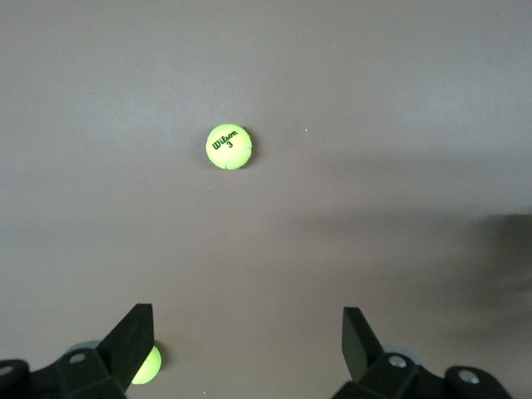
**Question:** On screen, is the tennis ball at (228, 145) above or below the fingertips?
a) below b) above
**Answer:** b

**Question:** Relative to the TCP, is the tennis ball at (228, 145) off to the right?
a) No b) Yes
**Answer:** a

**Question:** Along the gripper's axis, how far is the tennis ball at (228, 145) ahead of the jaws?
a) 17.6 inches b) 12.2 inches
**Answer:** b

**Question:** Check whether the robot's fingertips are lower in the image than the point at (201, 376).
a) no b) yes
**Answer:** a

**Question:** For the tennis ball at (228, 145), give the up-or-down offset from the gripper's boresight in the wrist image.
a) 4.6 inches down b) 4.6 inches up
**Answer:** b

